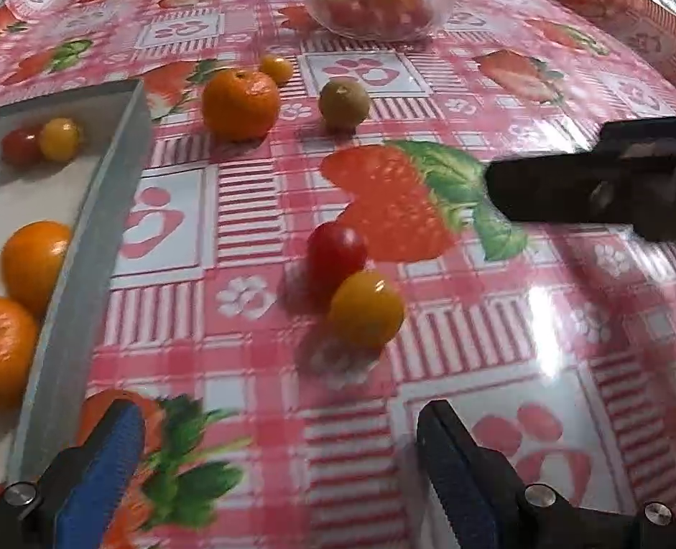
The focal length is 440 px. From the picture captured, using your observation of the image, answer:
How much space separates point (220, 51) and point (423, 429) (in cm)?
29.1

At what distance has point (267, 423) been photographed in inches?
4.90

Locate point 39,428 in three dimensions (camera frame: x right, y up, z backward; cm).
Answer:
(-7.6, -4.0, -9.1)

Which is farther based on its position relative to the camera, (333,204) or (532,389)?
(333,204)

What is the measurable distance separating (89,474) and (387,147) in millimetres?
190

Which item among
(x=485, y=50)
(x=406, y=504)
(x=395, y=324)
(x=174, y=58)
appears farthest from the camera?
(x=485, y=50)

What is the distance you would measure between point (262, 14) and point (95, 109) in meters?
0.221

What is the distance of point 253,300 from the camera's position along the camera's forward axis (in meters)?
0.152

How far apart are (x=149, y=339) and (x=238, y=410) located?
0.041m

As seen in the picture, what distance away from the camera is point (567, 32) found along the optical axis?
15.17 inches

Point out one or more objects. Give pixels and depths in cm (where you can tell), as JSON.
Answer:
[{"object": "kiwi", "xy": [344, 103], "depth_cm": 20.6}, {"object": "red cherry tomato", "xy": [334, 250], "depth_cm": 14.6}, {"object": "tiny orange fruit", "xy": [276, 68]}]

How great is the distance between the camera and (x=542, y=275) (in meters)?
0.166

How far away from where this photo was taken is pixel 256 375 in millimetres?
134

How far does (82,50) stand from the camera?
0.313 metres

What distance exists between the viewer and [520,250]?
174 millimetres

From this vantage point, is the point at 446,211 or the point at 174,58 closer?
the point at 446,211

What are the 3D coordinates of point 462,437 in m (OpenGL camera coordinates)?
(0.030, -0.037, -0.095)

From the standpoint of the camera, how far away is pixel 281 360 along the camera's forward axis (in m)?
0.138
